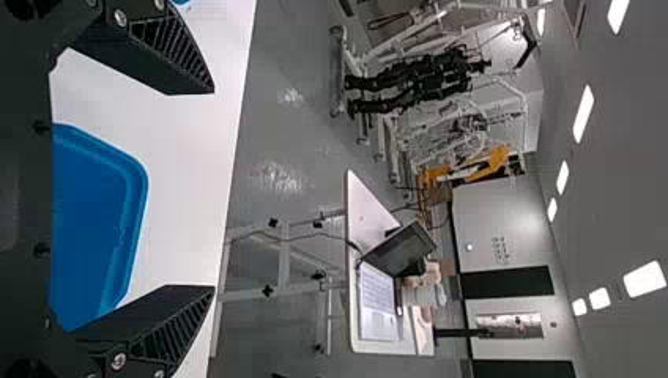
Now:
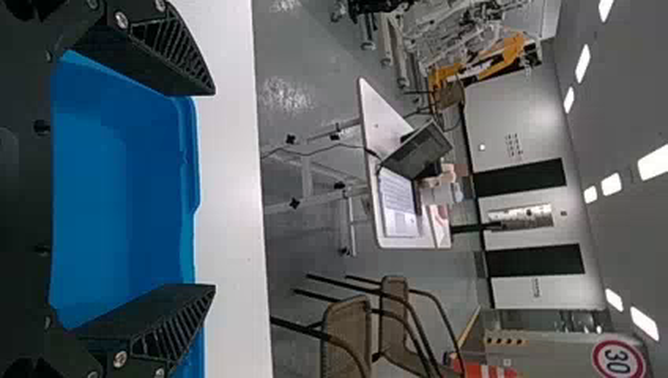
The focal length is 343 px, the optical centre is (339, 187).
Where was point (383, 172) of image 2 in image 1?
[364, 267]
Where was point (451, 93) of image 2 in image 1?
[439, 192]
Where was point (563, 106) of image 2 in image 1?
[547, 215]
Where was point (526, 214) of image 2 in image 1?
[515, 322]
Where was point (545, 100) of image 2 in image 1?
[530, 207]
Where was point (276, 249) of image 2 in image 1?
[242, 340]
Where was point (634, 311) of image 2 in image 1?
out of view
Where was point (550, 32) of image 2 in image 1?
[531, 146]
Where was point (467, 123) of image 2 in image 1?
[454, 222]
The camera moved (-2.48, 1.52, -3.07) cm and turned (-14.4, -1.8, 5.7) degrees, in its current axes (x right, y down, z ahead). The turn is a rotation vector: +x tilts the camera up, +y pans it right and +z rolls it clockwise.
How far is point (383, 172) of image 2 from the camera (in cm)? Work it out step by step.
Same point in image 1: (364, 267)
Lens distortion: small
Corrected for the turn = (364, 267) rotated by (14.4, 1.8, -5.7) degrees = (378, 176)
Parallax in x = 378 - 383 = -5 px, too small to triangulate
Estimated depth: about 119.1 cm
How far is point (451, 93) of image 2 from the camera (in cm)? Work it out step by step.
Same point in image 1: (439, 192)
Lens distortion: small
Corrected for the turn = (439, 192) rotated by (14.4, 1.8, -5.7) degrees = (450, 93)
Parallax in x = 450 - 451 = -1 px, too small to triangulate
Estimated depth: about 436.6 cm
